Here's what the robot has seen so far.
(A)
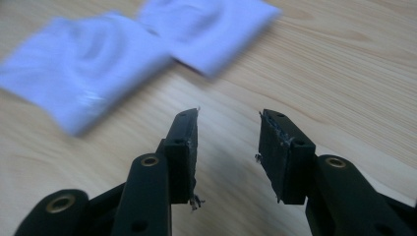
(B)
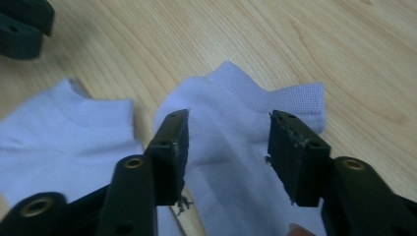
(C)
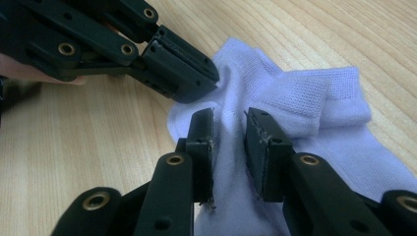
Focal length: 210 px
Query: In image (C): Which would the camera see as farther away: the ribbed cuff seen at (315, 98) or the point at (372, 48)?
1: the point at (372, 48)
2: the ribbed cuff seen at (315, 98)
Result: 1
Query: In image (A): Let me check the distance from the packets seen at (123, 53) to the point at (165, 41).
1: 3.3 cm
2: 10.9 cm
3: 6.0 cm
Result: 1
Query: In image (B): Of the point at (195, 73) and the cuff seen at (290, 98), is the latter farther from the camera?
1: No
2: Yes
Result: 1
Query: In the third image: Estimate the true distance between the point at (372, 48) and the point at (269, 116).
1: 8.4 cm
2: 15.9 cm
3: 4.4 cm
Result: 1
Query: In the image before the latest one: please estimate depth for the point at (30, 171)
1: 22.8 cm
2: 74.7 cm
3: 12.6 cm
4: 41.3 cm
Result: 3
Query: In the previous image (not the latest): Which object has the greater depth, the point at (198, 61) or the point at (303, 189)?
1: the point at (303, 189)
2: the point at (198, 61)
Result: 2
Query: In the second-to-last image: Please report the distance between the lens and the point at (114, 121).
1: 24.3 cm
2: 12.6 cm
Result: 2
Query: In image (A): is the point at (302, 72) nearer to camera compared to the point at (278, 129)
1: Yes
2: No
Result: 2
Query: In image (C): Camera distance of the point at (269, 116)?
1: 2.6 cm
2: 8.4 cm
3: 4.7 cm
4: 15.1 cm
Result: 2
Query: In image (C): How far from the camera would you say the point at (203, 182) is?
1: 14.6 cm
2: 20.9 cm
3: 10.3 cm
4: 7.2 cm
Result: 4
